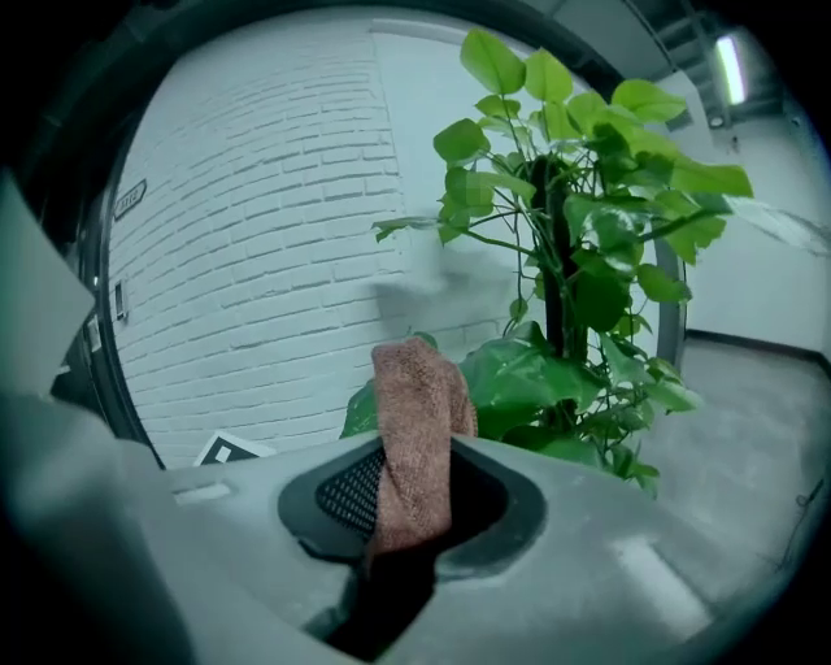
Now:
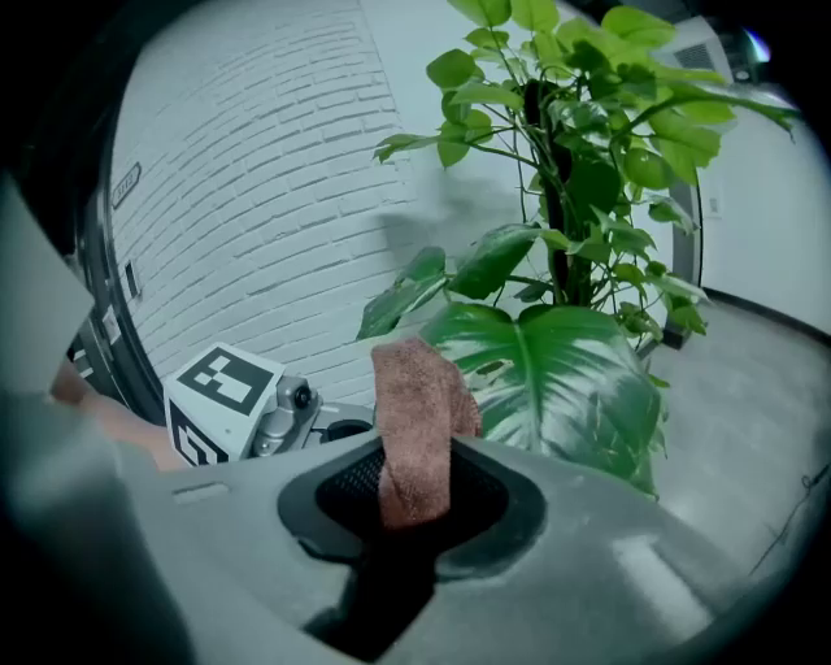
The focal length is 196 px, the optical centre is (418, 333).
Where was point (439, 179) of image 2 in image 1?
[436, 251]
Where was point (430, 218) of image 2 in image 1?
[424, 290]
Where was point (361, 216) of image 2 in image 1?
[354, 283]
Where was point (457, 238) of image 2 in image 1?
[450, 311]
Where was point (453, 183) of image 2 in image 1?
[450, 255]
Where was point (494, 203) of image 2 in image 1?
[489, 273]
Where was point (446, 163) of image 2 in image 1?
[444, 239]
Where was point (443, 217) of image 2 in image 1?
[437, 289]
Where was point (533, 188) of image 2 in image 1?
[528, 265]
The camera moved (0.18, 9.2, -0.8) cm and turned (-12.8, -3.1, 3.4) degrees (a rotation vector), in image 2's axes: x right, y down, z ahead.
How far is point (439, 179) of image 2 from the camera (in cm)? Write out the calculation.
Same point in image 1: (436, 251)
Lens distortion: too large to triangulate
Depth ≈ 50.2 cm
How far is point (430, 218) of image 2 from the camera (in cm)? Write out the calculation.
Same point in image 1: (424, 290)
Lens distortion: too large to triangulate
Depth ≈ 54.2 cm
